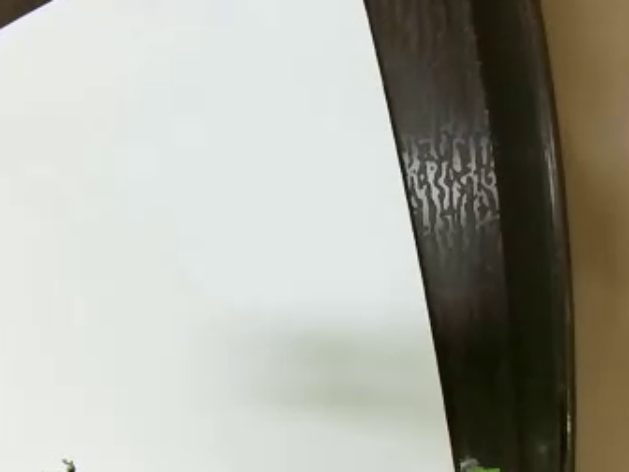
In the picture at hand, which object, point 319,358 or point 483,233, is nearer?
point 483,233

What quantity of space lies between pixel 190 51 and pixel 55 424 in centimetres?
15.9

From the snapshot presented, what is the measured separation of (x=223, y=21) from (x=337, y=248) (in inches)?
2.80

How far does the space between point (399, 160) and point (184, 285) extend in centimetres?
8.1

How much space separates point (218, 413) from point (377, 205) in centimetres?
8.9

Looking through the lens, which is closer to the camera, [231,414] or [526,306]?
[526,306]

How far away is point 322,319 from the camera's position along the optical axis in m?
0.188

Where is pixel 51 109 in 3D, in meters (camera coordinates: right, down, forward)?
(-0.089, -0.044, 0.216)

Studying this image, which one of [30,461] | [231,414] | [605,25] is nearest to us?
[605,25]

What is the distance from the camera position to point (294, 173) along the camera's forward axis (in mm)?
183

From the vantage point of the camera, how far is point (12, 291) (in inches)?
9.65

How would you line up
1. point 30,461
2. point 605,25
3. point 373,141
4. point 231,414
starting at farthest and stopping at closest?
1. point 30,461
2. point 231,414
3. point 373,141
4. point 605,25

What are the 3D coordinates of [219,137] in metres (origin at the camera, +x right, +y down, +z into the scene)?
(-0.027, -0.028, 0.191)

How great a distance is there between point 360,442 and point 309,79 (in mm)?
104

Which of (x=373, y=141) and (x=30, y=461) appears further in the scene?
(x=30, y=461)

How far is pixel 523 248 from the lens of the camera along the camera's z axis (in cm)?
15.7

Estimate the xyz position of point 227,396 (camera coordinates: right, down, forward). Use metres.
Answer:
(-0.028, 0.051, 0.209)

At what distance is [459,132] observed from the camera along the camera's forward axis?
0.162 meters

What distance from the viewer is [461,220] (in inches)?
6.52

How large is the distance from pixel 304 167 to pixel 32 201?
11.0 cm

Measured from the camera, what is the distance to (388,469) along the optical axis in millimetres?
189

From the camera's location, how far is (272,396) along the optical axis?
202 millimetres

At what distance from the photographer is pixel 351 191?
17.7 centimetres
